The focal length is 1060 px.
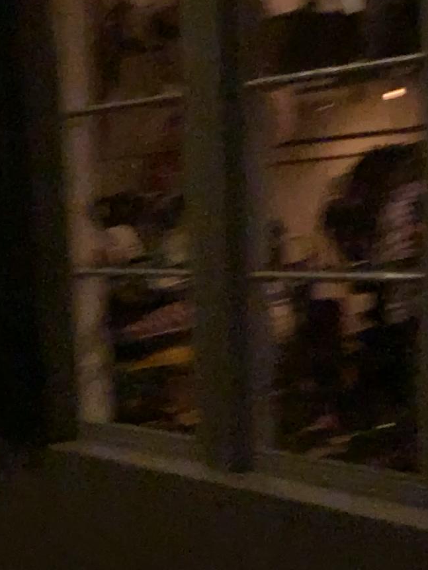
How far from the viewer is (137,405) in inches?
136

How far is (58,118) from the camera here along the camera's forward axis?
3.19 meters

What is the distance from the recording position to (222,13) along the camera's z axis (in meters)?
2.72

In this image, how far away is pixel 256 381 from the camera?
276 centimetres

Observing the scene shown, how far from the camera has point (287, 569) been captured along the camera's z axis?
104 inches

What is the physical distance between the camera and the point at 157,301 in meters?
3.40

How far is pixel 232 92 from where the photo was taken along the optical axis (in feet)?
9.01

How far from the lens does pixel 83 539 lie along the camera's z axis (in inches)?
125

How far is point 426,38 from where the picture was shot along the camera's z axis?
2330 millimetres
